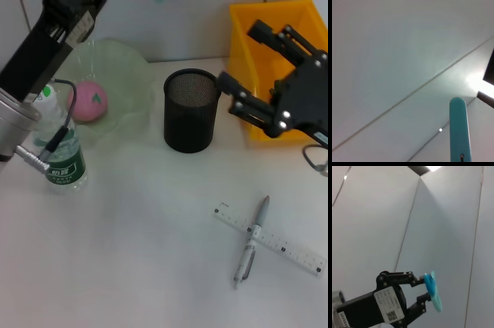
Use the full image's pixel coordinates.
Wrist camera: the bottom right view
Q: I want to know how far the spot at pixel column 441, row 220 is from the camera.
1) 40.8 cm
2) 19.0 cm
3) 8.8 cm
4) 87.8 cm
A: 4
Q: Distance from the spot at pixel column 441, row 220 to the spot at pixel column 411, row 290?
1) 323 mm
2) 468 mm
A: 1
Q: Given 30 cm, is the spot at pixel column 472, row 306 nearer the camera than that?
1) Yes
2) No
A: 2
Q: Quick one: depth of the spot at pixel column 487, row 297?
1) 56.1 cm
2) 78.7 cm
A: 1
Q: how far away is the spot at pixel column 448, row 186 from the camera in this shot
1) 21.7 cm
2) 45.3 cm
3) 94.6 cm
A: 3
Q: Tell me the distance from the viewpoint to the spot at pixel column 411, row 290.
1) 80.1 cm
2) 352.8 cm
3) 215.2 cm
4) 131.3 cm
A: 1
